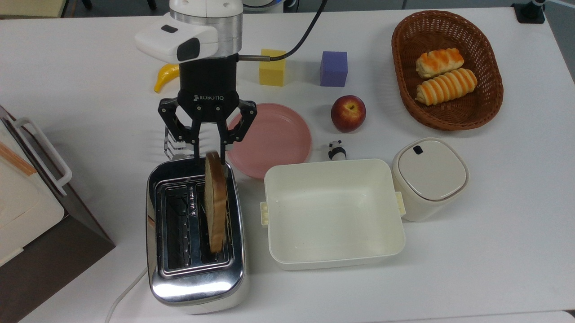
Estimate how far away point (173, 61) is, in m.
0.439
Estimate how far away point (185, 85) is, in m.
0.513
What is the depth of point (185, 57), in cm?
44.9
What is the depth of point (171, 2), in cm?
46.2
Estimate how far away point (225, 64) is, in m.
0.499
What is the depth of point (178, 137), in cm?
56.9
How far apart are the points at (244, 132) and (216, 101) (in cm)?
6.2
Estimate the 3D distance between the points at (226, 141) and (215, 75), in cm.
11.6
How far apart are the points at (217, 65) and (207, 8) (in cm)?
7.1
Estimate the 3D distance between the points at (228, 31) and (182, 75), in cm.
8.8
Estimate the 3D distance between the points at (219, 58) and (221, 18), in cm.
6.8
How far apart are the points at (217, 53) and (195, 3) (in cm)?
6.0
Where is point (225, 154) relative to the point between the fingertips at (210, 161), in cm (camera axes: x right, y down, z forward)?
2.5, -1.0, -1.1
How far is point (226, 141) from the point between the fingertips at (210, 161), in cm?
5.1
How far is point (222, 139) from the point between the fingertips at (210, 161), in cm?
5.2
